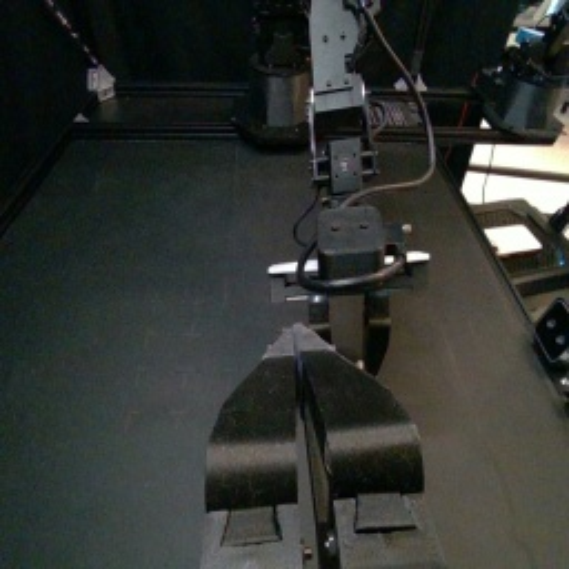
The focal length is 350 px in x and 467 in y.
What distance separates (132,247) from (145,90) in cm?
44.1

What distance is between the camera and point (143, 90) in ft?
2.636

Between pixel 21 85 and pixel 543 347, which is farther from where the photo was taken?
pixel 21 85

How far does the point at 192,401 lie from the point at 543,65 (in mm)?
846

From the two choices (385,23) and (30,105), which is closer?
(30,105)

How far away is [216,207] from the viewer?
1.849ft

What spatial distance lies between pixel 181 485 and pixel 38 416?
0.163 m

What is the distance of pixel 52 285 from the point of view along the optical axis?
17.87 inches

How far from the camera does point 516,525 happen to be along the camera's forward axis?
308 millimetres

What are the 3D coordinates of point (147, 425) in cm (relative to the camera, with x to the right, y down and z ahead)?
(-13.7, 10.4, 34.9)

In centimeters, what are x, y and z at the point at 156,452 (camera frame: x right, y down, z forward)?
(-12.3, 11.8, 33.4)

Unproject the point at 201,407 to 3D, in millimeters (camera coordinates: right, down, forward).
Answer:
(-86, 93, 362)

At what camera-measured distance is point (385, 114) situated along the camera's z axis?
78.3 cm

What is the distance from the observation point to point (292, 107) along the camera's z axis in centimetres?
67.0

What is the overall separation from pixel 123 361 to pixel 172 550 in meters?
0.170

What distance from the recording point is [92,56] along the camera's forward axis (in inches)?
29.63

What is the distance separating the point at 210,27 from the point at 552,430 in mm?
822

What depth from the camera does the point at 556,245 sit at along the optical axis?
809 millimetres

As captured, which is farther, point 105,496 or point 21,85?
point 21,85

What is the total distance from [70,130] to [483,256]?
760mm

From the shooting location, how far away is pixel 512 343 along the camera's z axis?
1.394 feet

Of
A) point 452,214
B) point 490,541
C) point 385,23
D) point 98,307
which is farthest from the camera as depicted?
point 385,23

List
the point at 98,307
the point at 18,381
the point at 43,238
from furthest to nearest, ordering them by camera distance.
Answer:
the point at 43,238
the point at 98,307
the point at 18,381
